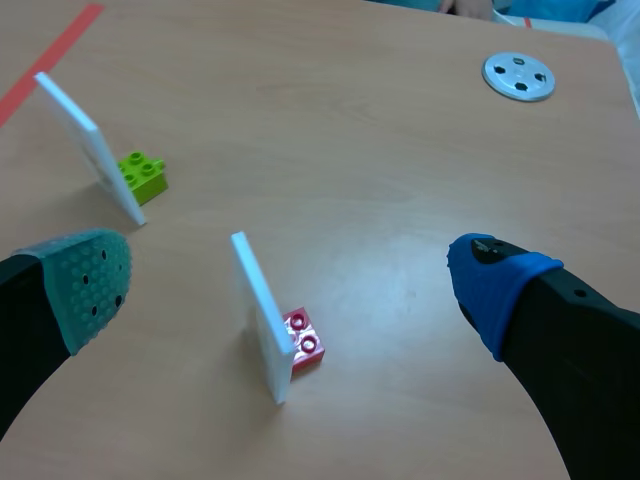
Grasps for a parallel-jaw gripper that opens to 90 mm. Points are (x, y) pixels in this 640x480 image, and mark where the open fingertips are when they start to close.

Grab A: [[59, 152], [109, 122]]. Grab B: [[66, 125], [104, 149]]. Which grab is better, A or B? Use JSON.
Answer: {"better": "A", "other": "too_narrow"}

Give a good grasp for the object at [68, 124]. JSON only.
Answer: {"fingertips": [[66, 152], [109, 128]]}

